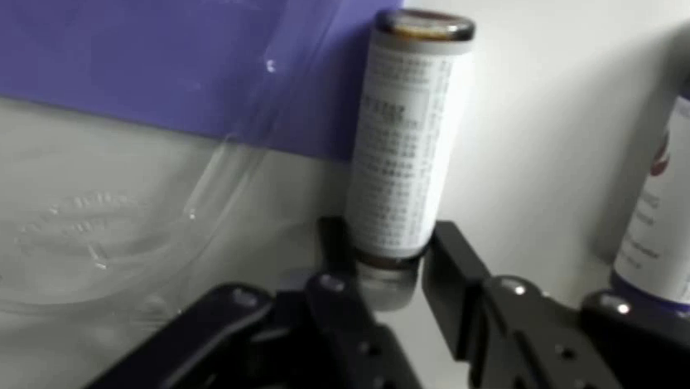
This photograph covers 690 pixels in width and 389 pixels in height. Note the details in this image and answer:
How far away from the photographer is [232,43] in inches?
6.06

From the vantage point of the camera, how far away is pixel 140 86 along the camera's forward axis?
0.158m

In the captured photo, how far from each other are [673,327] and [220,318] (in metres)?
0.084

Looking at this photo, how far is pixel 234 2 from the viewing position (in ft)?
0.492

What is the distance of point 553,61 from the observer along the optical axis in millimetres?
160

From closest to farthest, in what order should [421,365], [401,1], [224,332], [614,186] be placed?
1. [224,332]
2. [401,1]
3. [614,186]
4. [421,365]

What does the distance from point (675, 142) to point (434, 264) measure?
0.063m

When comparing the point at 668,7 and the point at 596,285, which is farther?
the point at 596,285

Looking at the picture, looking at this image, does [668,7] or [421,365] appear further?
[421,365]

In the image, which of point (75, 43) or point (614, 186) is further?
point (614, 186)

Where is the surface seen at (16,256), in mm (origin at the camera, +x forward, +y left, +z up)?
(180, 102, -19)

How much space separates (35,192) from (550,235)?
150 mm

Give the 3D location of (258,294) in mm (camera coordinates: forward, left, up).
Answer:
(121, 17, -20)

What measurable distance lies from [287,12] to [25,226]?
0.102 metres

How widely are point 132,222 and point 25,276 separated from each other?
42 millimetres

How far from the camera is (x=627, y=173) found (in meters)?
0.174

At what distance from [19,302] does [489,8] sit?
0.165 metres

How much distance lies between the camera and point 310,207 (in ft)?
0.574

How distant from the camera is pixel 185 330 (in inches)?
4.20

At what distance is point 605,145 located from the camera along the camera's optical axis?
0.559 feet

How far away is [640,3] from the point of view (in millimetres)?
155

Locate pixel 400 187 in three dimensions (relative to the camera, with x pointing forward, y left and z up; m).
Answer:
(0.152, -0.013, 0.002)

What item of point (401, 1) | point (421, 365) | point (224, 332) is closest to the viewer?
point (224, 332)
